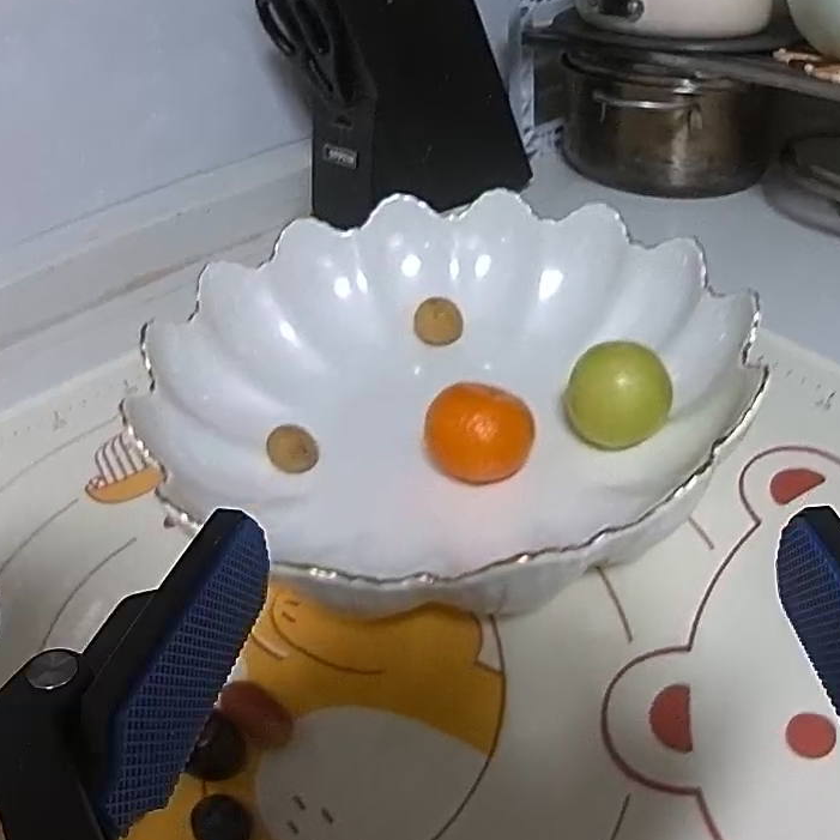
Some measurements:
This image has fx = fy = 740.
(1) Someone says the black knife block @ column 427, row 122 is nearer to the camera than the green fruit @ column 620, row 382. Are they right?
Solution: no
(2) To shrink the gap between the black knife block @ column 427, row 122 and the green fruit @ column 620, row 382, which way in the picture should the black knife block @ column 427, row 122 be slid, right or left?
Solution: right
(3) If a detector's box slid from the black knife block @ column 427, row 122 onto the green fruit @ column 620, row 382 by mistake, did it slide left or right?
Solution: right
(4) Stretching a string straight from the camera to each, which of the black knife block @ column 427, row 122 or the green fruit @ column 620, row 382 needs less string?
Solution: the green fruit
